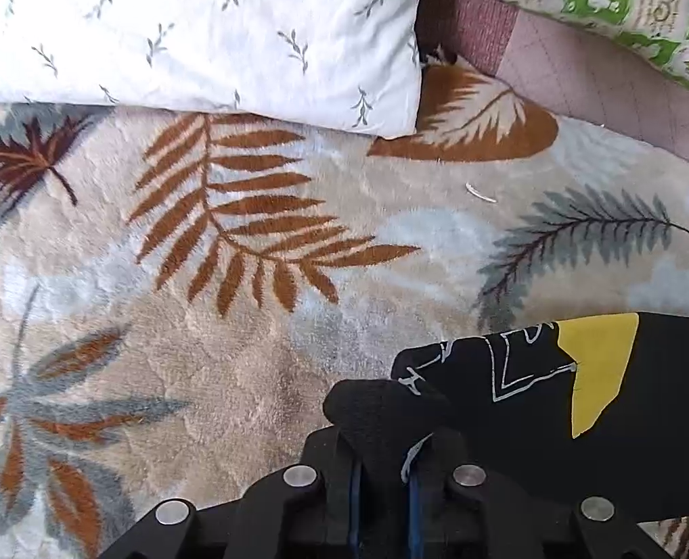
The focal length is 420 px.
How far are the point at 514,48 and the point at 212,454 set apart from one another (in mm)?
350

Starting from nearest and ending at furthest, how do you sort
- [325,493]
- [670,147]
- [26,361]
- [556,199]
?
1. [325,493]
2. [26,361]
3. [556,199]
4. [670,147]

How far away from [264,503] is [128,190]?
213mm

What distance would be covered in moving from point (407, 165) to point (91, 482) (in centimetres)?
25.5

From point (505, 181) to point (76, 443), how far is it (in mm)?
303

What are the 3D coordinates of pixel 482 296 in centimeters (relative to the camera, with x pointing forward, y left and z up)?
(22.5, -7.8, -0.9)

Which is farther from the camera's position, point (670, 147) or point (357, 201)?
point (670, 147)

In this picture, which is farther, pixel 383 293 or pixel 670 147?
pixel 670 147

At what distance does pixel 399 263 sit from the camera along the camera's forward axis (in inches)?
8.94

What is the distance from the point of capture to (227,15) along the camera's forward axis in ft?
0.601

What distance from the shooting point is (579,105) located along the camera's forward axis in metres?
0.307

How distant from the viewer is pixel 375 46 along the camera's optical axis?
20.9cm

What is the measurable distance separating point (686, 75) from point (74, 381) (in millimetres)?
443

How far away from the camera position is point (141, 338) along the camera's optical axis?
0.626 feet

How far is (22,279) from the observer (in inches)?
7.58

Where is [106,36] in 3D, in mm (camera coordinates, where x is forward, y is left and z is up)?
(177, 137, 136)

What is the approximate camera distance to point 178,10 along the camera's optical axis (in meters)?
0.177

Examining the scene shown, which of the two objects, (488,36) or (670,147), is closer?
(488,36)

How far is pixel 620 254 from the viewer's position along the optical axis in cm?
25.4

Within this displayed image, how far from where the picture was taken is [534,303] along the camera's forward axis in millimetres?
229

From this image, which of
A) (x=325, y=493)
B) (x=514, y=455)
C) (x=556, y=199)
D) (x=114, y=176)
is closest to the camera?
(x=325, y=493)

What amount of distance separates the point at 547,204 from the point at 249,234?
19.9 cm

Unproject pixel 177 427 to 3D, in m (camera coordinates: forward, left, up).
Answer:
(0.175, 0.079, -0.068)
